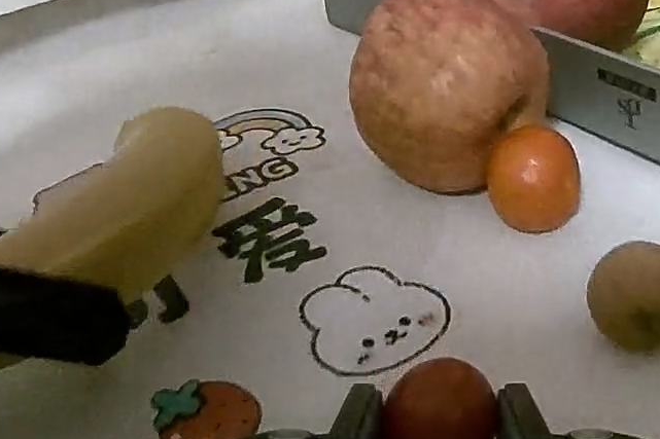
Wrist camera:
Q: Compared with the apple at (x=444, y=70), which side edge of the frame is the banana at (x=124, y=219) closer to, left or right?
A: Left
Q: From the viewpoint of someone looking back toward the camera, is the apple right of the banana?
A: No
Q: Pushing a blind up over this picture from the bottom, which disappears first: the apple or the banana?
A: The banana
